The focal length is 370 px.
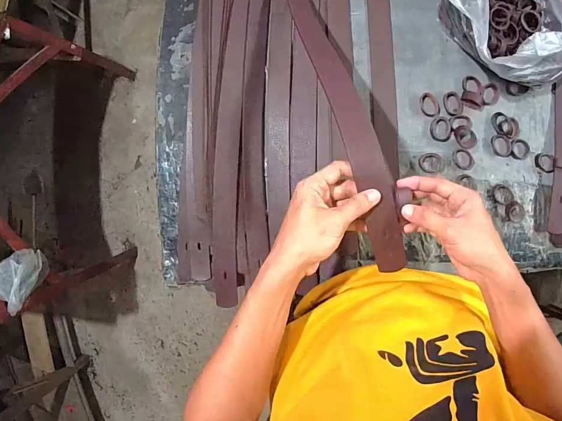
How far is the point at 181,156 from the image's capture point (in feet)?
1.817

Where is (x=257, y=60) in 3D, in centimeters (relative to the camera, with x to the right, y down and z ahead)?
(-4.2, -21.6, 50.4)

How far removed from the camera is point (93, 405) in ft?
4.788

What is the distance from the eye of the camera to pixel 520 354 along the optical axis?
0.935 ft

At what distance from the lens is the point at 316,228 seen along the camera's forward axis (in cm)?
33.1

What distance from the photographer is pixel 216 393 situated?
0.328 meters

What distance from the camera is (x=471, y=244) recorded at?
1.001ft

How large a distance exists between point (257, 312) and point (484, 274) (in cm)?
21.9

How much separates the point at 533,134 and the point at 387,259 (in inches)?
12.67

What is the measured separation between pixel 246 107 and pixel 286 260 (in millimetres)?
268

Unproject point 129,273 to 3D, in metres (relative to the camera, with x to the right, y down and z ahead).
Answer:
(-0.647, 0.256, 1.438)

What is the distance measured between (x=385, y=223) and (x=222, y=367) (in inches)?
8.65

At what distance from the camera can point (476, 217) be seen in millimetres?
312

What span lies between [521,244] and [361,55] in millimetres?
375

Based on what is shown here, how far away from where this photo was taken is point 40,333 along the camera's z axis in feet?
4.442

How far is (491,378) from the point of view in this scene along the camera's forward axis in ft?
0.751

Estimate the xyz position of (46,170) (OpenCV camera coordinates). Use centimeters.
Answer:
(-112.1, -18.2, 146.8)

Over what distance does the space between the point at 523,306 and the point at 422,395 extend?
5.77 inches
